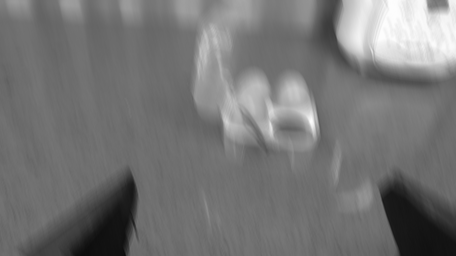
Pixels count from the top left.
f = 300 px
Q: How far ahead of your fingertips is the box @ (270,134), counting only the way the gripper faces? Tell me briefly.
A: About 6.7 inches along the axis.
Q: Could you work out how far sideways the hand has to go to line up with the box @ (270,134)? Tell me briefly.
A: Should be 1.1 inches to the right.
